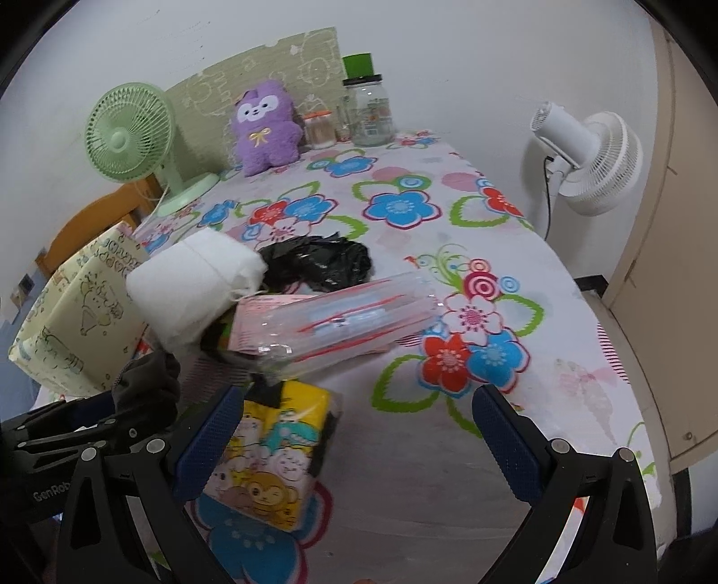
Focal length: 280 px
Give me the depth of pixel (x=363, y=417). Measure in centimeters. roughly 14.0 centimeters
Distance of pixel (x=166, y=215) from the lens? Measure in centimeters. roughly 47.3 centimeters
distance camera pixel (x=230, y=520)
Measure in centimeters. roughly 10.5 centimeters
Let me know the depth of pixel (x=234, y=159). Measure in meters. roughly 0.576 meters
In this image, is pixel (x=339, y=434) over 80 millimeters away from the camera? yes
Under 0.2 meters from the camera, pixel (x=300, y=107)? no
